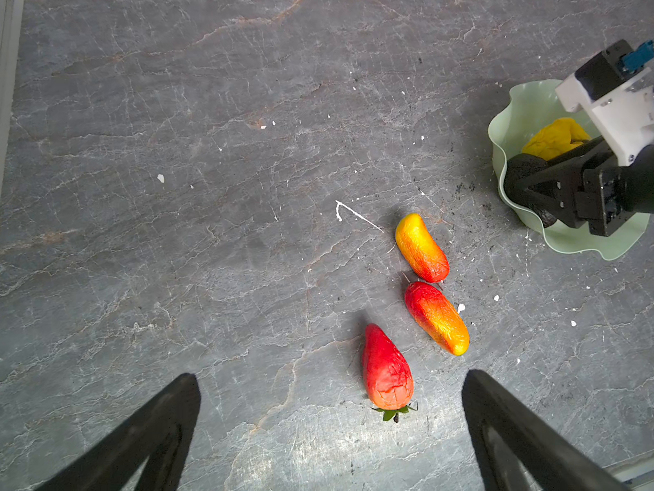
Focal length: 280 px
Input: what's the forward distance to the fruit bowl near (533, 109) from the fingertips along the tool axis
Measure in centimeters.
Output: ~34.6 cm
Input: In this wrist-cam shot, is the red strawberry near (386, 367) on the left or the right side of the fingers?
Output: right
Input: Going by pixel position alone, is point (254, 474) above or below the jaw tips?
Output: below
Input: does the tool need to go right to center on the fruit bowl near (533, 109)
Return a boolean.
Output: true
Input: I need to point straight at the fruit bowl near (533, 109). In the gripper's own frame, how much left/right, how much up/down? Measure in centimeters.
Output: 27.6 cm to the right and 6.5 cm up
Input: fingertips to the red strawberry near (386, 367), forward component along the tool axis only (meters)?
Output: ~0.118 m
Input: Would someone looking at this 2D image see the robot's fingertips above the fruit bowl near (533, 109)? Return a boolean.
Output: false
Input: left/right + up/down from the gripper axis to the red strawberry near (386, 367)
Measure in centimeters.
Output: 5.1 cm to the right and 13.1 cm down
